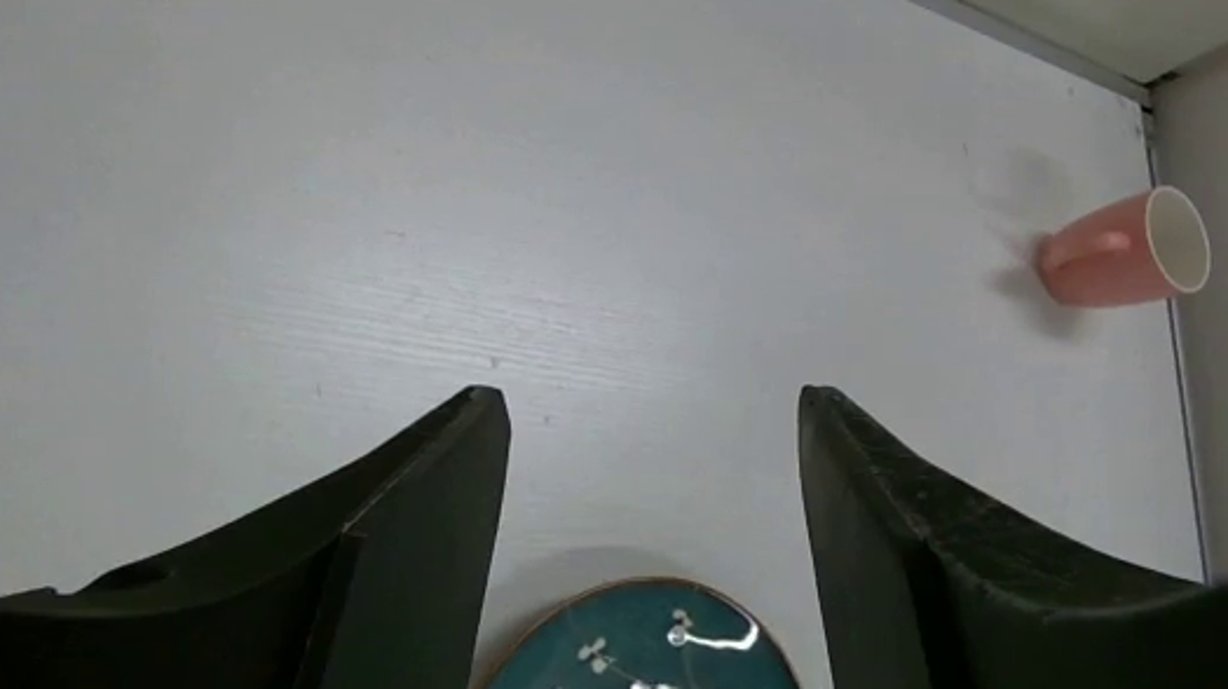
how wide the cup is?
approx. 7.4 cm
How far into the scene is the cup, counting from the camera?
approx. 66.7 cm
